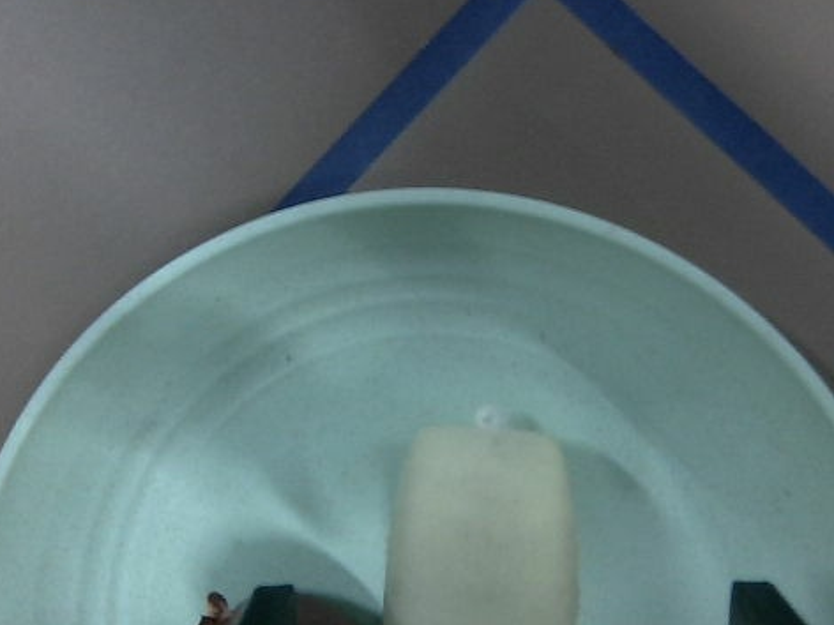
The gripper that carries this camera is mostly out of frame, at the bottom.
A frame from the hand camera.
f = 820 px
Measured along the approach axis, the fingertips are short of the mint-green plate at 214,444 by 3.2 centimeters.
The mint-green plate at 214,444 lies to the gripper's left.
